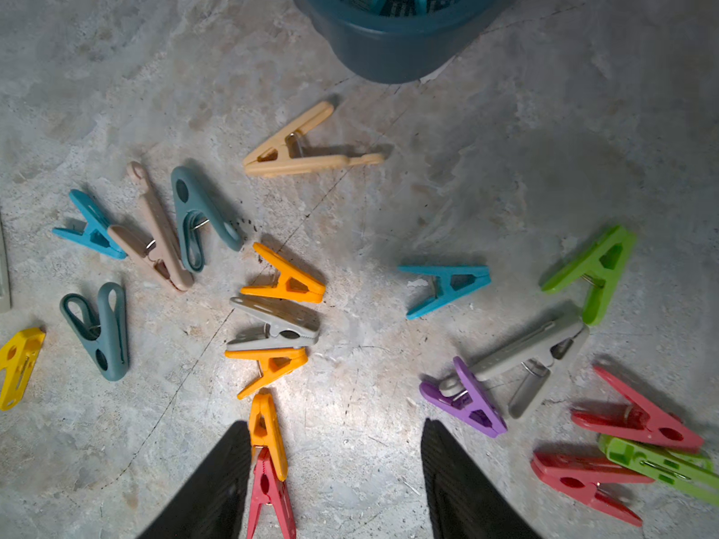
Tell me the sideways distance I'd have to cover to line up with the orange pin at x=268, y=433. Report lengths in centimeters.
3.6 centimeters left

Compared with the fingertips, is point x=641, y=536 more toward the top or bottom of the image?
bottom

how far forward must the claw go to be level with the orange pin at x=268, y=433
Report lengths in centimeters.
5.9 centimeters

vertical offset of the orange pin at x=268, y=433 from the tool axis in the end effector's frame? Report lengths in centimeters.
7.8 centimeters down

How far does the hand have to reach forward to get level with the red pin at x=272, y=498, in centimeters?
4.2 centimeters

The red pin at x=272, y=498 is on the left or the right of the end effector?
left

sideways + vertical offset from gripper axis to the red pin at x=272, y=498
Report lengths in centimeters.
3.3 centimeters left / 11.0 centimeters down

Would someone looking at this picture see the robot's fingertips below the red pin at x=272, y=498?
no

